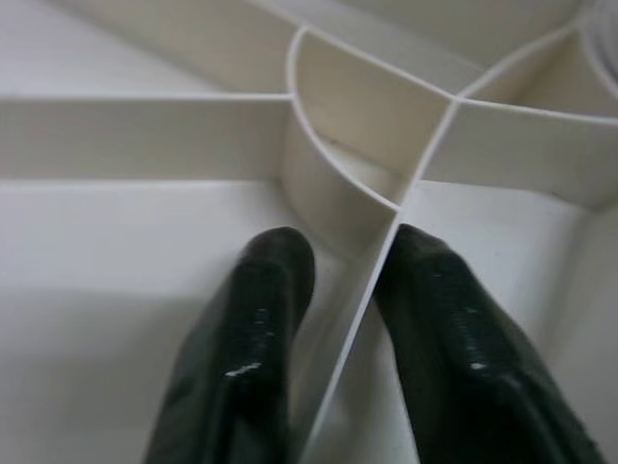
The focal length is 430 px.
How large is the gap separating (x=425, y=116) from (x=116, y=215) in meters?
0.084

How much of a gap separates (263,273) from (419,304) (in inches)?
1.01

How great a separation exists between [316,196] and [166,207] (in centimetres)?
4.3

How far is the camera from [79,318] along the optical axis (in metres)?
0.101

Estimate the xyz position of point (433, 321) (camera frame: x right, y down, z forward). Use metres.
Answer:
(0.019, 0.013, 0.065)

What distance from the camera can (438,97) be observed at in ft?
0.326

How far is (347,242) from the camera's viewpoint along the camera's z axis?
108 millimetres

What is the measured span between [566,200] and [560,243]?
0.015 m

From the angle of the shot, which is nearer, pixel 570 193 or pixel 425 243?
pixel 425 243

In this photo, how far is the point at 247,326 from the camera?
62 millimetres

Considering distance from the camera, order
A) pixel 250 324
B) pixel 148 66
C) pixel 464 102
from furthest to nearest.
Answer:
pixel 148 66 → pixel 464 102 → pixel 250 324

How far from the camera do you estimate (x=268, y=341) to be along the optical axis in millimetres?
61

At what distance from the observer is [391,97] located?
0.346ft

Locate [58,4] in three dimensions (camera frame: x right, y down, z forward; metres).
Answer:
(-0.088, -0.080, 0.146)

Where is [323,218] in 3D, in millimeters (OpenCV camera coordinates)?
(4, -4, 109)

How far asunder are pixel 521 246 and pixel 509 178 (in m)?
0.019

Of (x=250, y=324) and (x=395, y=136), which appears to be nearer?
(x=250, y=324)

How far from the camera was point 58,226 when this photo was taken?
111mm

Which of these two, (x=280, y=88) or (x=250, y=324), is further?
(x=280, y=88)

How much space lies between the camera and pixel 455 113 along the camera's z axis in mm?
100

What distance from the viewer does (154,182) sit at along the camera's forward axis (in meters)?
0.120

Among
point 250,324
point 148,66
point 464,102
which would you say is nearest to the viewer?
point 250,324
